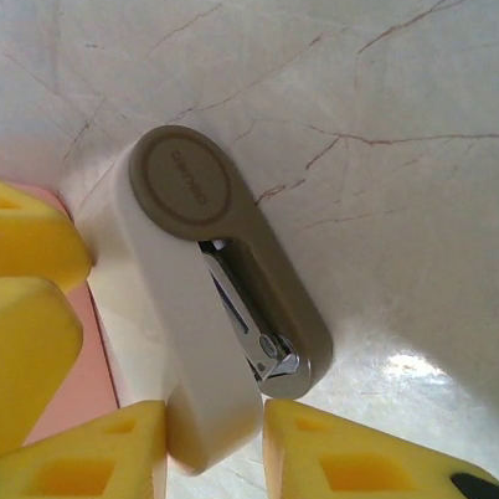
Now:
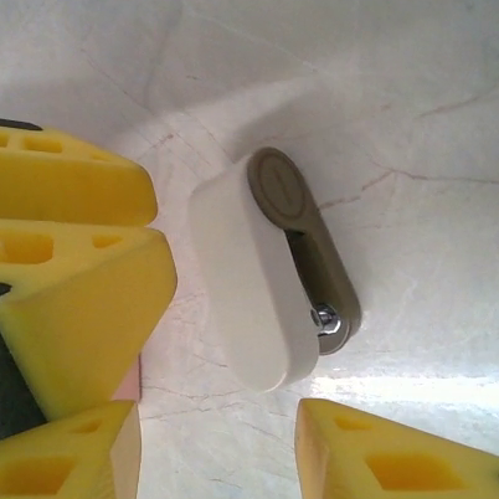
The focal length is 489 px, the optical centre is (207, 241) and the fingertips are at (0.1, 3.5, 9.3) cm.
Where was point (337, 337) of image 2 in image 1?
[299, 377]
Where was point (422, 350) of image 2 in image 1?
[420, 394]
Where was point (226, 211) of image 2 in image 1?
[106, 227]
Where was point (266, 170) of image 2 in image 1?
[157, 162]
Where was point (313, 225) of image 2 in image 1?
[245, 227]
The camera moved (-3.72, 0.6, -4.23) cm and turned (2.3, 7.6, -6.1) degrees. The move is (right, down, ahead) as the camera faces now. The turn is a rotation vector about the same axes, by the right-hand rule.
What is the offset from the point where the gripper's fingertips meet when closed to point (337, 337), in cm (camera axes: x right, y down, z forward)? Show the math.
In image 1: (299, 377)
Lens distortion: small
With the camera's turn undone = (299, 377) rotated by (-2.3, -7.6, 6.1) degrees = (218, 402)
Shift in x = 218 - 337 = -119 px
Pixels from centre = 218 - 207 = 11 px
Depth = (focal length * move right - pixels from centre * move ahead) / shift = (489 * (-3.72) - 11 * (-4.23)) / (-119) = (-1819.08 - (-46.53)) / (-119) = -1772.55 / (-119) = 14.9 cm
Right of the camera = (x - centre x) * depth / focal length = (337 - 207) * 14.9 / 489 = 4.0 cm
Down from the camera = (y - centre y) * depth / focal length = (337 - 241) * 14.9 / 489 = 2.9 cm
Offset = (right, down, depth) - fingertips = (4.0, 2.9, 14.9) - (0.1, 3.5, 9.3) = (3.9, -0.6, 5.6) cm
Would closing now pinch that exact spot? no
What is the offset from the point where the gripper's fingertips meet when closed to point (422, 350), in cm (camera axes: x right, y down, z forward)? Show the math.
In image 1: (420, 394)
Lens distortion: small
With the camera's turn undone = (420, 394) rotated by (-2.3, -7.6, 6.1) degrees = (332, 426)
Shift in x = 332 - 422 = -90 px
Pixels from centre = 332 - 207 = 125 px
Depth = (focal length * move right - pixels from centre * move ahead) / shift = (489 * (-3.72) - 125 * (-4.23)) / (-90) = (-1819.08 - (-528.75)) / (-90) = -1290.33 / (-90) = 14.3 cm
Right of the camera = (x - centre x) * depth / focal length = (422 - 207) * 14.3 / 489 = 6.3 cm
Down from the camera = (y - centre y) * depth / focal length = (350 - 241) * 14.3 / 489 = 3.2 cm
Offset = (right, down, depth) - fingertips = (6.3, 3.2, 14.3) - (0.1, 3.5, 9.3) = (6.2, -0.3, 5.0) cm
Would closing now pinch that exact spot? no
